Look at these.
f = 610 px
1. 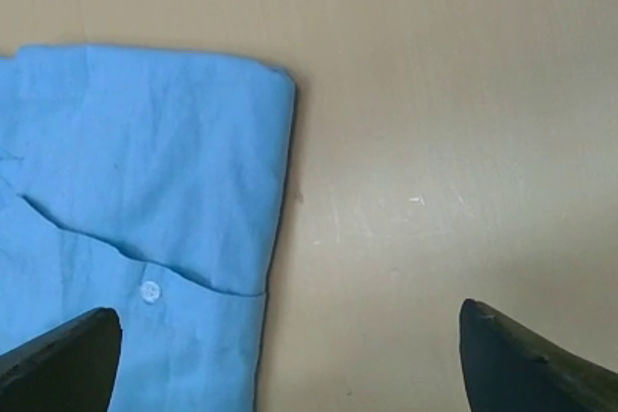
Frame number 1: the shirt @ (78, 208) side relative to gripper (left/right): Left
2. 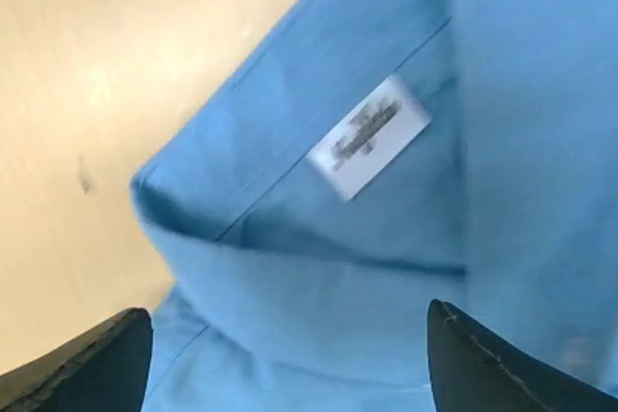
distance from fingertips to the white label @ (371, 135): 6.7 cm
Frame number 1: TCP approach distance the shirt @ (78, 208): 16.7 cm
